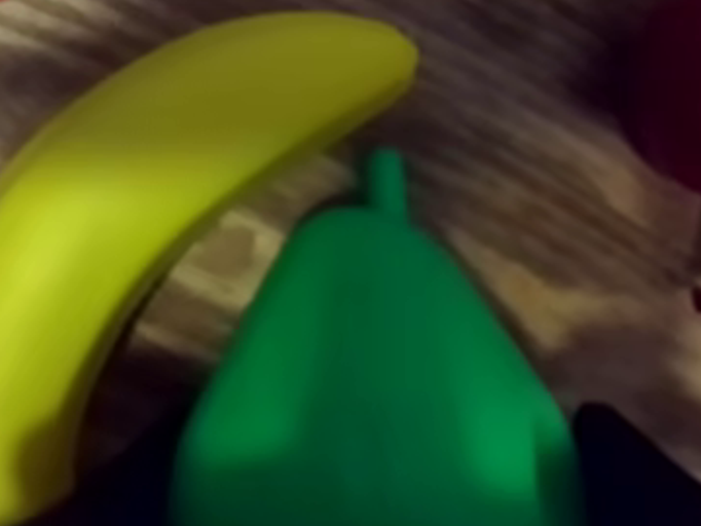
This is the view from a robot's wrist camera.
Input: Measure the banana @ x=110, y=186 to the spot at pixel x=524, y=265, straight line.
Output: ~7.7 centimetres
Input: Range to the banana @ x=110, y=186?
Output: ~10.4 centimetres
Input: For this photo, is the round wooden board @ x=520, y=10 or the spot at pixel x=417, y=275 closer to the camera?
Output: the spot at pixel x=417, y=275
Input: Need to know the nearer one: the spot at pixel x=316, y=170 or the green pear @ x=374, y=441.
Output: the green pear @ x=374, y=441
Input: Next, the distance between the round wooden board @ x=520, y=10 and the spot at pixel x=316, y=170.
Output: ~4.9 centimetres
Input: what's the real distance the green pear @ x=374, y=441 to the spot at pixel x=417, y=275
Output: ~2.6 centimetres
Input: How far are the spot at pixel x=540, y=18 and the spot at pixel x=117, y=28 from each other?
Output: ~7.8 centimetres
